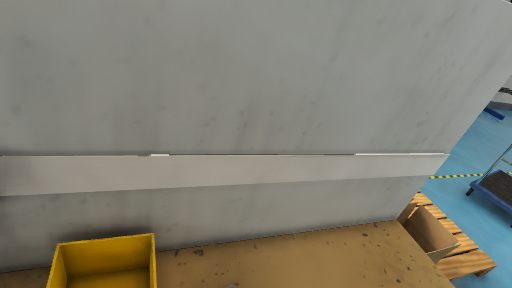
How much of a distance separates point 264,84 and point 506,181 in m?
3.504

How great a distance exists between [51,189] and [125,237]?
0.134 m

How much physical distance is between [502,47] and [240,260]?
2.163ft

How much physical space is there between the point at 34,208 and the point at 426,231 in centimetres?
195.1

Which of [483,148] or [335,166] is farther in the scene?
[483,148]

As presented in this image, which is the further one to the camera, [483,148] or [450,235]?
[483,148]

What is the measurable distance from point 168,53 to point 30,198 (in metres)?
0.294

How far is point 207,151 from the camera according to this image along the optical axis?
0.449 m

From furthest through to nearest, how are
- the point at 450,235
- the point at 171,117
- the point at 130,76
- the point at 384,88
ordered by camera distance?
the point at 450,235 > the point at 384,88 > the point at 171,117 > the point at 130,76

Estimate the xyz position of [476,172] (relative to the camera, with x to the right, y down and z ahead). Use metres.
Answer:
(2.531, 0.327, 3.190)

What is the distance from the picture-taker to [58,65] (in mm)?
309

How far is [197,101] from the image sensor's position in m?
0.390

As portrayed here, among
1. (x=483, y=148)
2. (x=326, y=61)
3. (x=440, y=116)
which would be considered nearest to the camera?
(x=326, y=61)

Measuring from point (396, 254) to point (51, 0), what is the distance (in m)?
0.833

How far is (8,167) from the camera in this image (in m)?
0.357

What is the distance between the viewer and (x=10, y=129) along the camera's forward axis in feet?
1.095

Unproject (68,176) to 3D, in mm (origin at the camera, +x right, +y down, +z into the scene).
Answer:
(-265, 46, 392)

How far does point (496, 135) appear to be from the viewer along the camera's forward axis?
4.479 m

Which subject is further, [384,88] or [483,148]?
[483,148]

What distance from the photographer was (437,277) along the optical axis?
2.256ft

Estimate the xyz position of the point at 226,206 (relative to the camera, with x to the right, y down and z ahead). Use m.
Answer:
(-0.058, 0.123, 0.548)

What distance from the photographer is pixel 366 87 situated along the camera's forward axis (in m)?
0.474

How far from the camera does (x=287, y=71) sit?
1.333 feet
